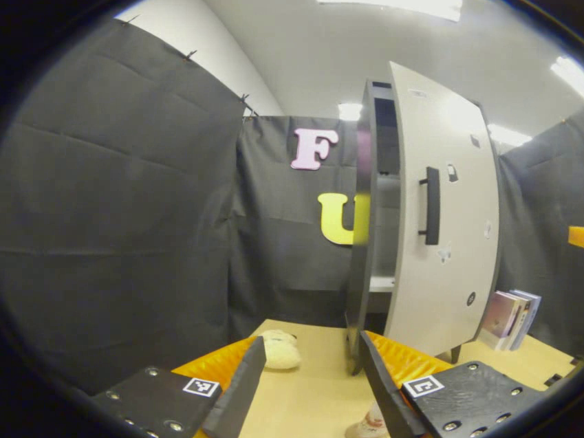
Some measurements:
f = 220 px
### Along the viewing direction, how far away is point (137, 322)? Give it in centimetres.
56.7

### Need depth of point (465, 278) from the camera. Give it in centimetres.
35.9

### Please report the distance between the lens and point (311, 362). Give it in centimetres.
54.3

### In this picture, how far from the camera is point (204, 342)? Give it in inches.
33.2

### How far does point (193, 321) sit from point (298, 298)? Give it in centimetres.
52.8

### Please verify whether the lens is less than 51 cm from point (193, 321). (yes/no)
no

